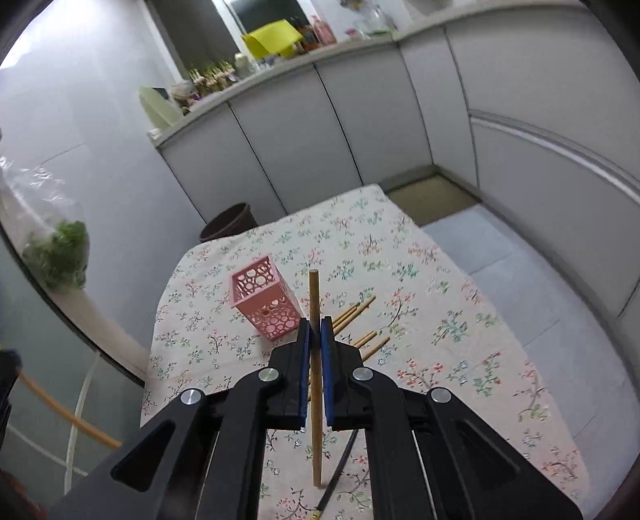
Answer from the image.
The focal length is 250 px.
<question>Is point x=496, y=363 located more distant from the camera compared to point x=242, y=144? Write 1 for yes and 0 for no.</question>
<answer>0</answer>
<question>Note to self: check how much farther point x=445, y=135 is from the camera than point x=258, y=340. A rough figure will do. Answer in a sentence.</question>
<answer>I'd say 496 mm.</answer>
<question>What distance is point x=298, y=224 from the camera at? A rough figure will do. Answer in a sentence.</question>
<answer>That's 622 mm.</answer>
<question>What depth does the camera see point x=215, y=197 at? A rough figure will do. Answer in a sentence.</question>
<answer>That's 1124 mm.</answer>
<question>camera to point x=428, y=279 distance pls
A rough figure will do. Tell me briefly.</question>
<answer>Somewhere near 351 mm.</answer>
